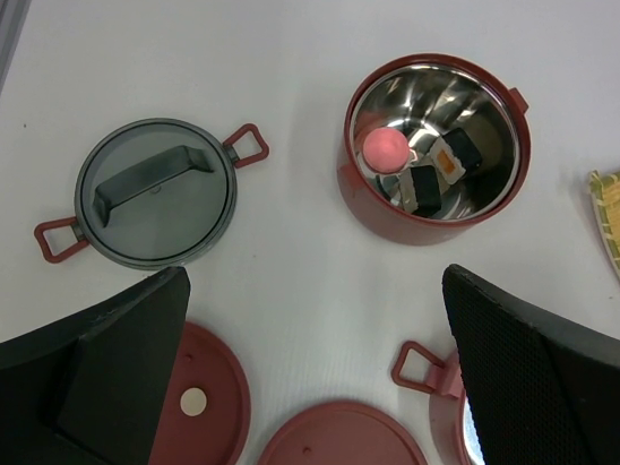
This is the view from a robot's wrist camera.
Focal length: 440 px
- In this image, which is closer: point column 432, row 108 or point column 20, row 10?
- Point column 432, row 108
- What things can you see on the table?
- Red-brown pots, lids, toy sushi, a pink ball and something yellow at the edge
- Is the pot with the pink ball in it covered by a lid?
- No, that pot is open at the top.
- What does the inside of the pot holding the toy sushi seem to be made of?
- Shiny metal, probably stainless steel
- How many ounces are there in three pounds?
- There are 48 ounces in three pounds.
- Report the depth value at point column 530, row 191. Answer in inches.
- 16.9 inches
- depth of the pink round located at column 385, row 149
Answer in inches.
- 16.5 inches
- I want the one farther from the camera, point column 144, row 368 or point column 28, row 125.
- Point column 28, row 125
